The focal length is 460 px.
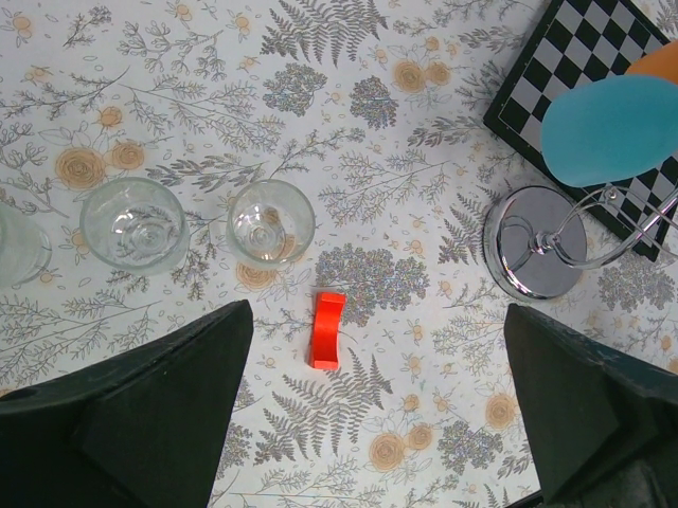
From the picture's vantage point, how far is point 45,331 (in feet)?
1.372

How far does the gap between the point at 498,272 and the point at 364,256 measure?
16.6 centimetres

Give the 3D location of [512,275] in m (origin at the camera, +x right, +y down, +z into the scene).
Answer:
(0.207, 0.026, 0.526)

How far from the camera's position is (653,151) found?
0.307m

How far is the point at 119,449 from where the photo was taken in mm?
81

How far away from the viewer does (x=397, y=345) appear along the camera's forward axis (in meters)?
0.497

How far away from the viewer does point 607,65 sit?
0.594 meters

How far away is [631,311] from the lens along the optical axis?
588 mm

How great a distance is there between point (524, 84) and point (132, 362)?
585 mm

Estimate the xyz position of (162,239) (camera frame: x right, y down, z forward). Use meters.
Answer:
(-0.152, -0.012, 0.411)

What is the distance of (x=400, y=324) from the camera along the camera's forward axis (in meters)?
0.501

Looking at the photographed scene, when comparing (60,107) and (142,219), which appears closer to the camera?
(142,219)

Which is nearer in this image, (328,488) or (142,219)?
(142,219)

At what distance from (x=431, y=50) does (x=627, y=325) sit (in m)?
0.448

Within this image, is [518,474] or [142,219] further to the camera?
[518,474]

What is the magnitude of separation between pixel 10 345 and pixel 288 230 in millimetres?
255

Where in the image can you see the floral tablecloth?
(145, 65)

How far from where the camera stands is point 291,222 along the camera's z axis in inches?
18.22

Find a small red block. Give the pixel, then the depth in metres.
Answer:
(327, 329), 0.467 metres
